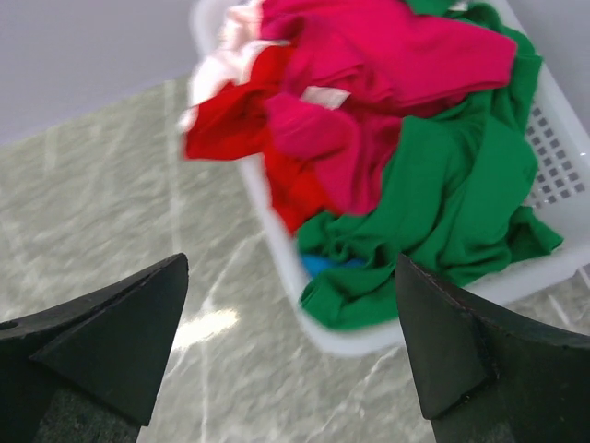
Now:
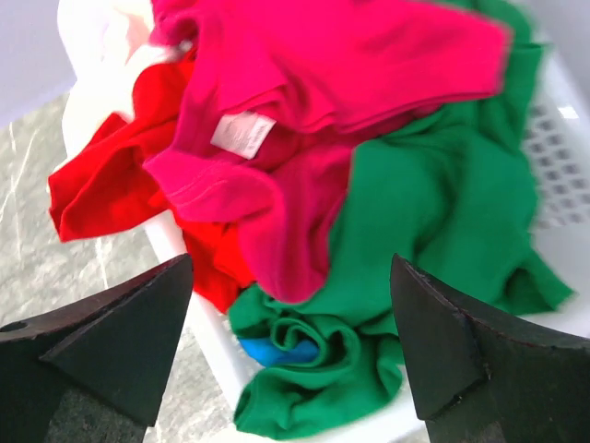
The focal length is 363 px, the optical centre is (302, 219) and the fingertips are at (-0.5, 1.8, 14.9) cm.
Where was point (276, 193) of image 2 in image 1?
[354, 129]
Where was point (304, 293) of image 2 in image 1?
[363, 208]
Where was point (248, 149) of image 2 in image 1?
[328, 107]
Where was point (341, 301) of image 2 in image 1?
[386, 224]
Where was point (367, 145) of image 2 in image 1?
[412, 117]
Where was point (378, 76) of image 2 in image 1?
[424, 69]
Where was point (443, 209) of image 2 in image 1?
[465, 167]
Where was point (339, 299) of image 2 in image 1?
[384, 225]
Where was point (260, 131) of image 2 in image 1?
[337, 98]
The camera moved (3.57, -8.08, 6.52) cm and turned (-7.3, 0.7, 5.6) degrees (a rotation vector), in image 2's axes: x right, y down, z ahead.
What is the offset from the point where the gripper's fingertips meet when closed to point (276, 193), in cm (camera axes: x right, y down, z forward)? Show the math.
Match in image 1: (354, 129)
Lens distortion: small
Without the rotation = (354, 129) rotated by (7.3, -0.7, -5.6) degrees = (340, 74)
Parallax in y = 74 − 193 = -119 px
Pixels from centre = 74 − 219 = -145 px
Depth = (focal length × move down − pixels from centre × move ahead) ÷ parallax = (363 × (-8.08) − (-145) × 6.52) ÷ (-119) = (-2933.04 − (-945.4)) ÷ (-119) = -1987.64 ÷ (-119) = 16.7 cm
Right of the camera = (x − centre x) × depth ÷ focal length = (276 − 302) × 16.7 ÷ 363 = -1.2 cm
Down from the camera = (y − centre y) × depth ÷ focal length = (193 − 219) × 16.7 ÷ 363 = -1.2 cm
From the fingertips = (right, down, depth) − fingertips = (-1.2, -1.2, 16.7) − (-0.5, 1.8, 14.9) = (-0.7, -3.0, 1.8) cm
Between the fingers? no
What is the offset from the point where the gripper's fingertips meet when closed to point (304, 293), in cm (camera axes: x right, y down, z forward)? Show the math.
Match in image 1: (363, 208)
Lens distortion: small
Without the rotation = (363, 208) rotated by (7.3, -0.7, -5.6) degrees = (356, 156)
Parallax in y = 156 − 293 = -137 px
Pixels from centre = 156 − 219 = -63 px
Depth = (focal length × move down − pixels from centre × move ahead) ÷ parallax = (363 × (-8.08) − (-63) × 6.52) ÷ (-137) = (-2933.04 − (-410.76)) ÷ (-137) = -2522.28 ÷ (-137) = 18.4 cm
Right of the camera = (x − centre x) × depth ÷ focal length = (304 − 302) × 18.4 ÷ 363 = 0.1 cm
Down from the camera = (y − centre y) × depth ÷ focal length = (293 − 219) × 18.4 ÷ 363 = 3.8 cm
From the fingertips = (right, down, depth) − fingertips = (0.1, 3.8, 18.4) − (-0.5, 1.8, 14.9) = (0.6, 2.0, 3.5) cm
Between the fingers? no
